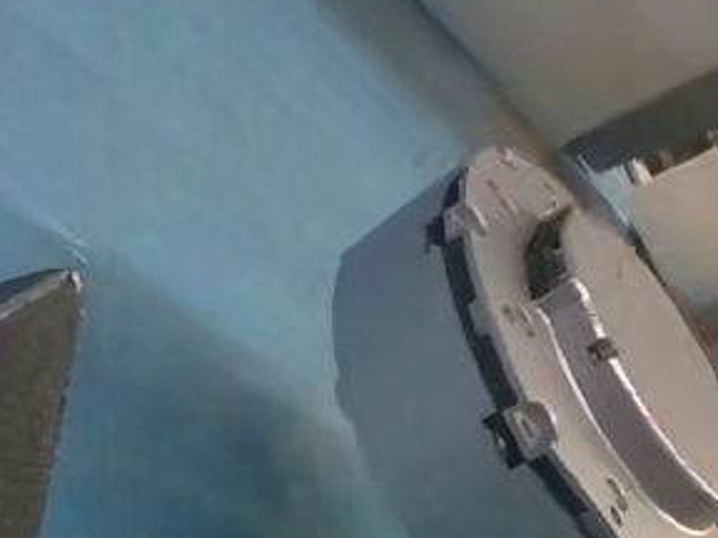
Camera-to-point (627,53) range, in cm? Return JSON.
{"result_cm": 79.7}

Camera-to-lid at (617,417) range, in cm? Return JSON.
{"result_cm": 16.7}

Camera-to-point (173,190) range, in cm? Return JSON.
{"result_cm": 27.3}

